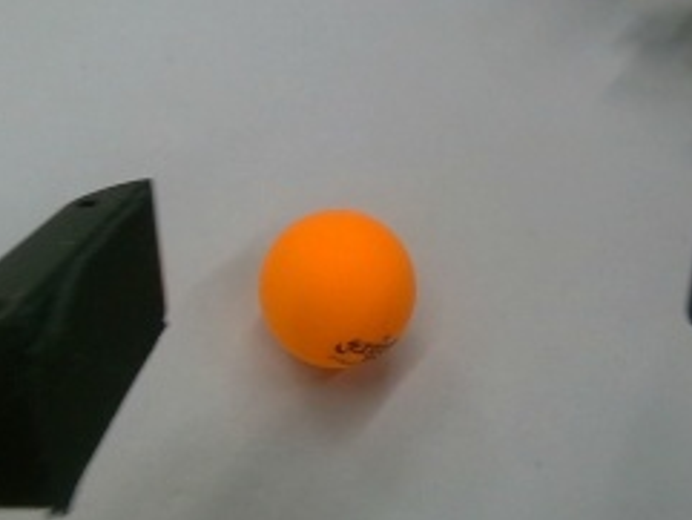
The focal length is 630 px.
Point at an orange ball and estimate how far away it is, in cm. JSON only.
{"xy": [337, 280], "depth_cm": 14.6}
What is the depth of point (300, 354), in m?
0.15
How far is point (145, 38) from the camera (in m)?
0.24
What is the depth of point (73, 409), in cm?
7.0
